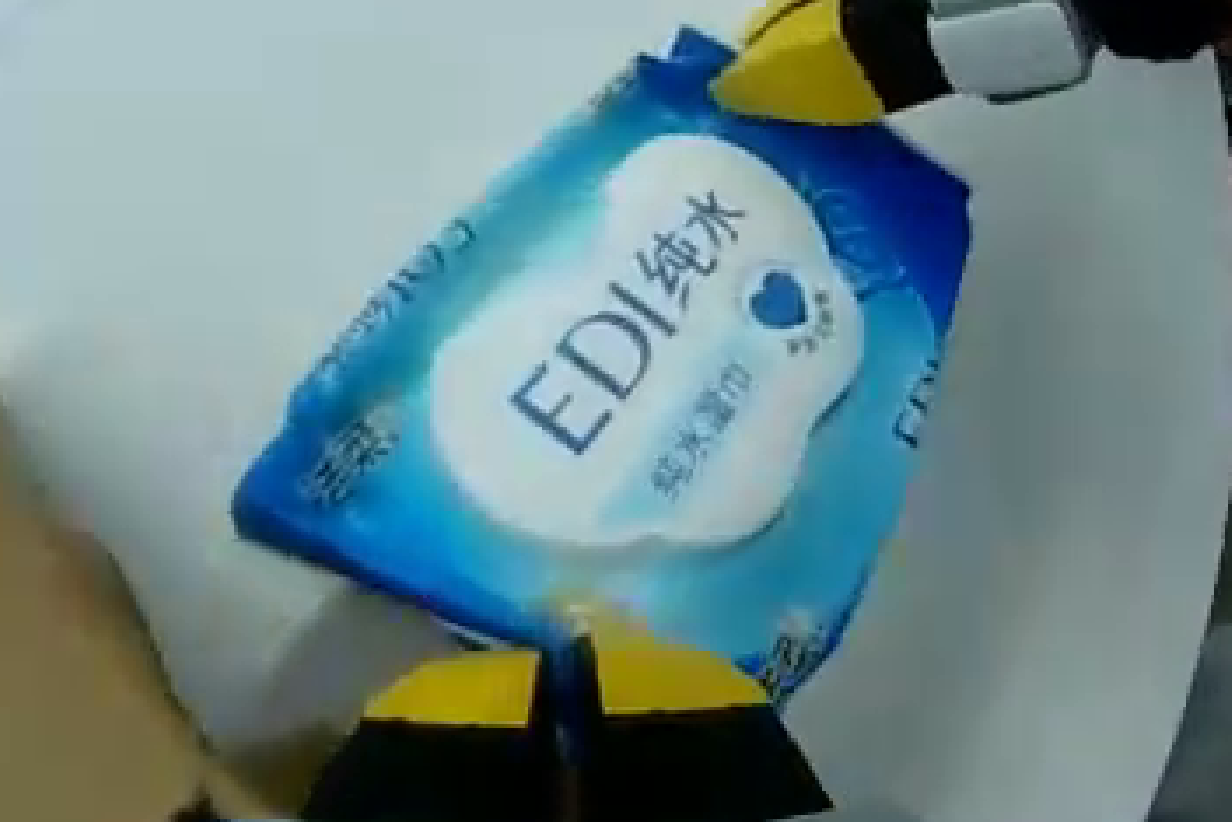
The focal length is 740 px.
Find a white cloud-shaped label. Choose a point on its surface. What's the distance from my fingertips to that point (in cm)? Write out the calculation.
Where the fingertips would meet: at (554, 592), depth ≈ 12.4 cm
White cloud-shaped label: at (638, 386), depth ≈ 15.0 cm
Ahead = object depth − fingertip depth = 15.0 − 12.4 = 2.6 cm
Right of the fingertips ≈ 1.7 cm
Down from the fingertips ≈ -3.4 cm
Total distance = √(ahead² + right² + down²) = √(2.6² + 1.7² + (-3.4)²) = 4.6 cm
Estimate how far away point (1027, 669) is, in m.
0.177
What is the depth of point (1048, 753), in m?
0.164
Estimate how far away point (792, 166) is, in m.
0.182
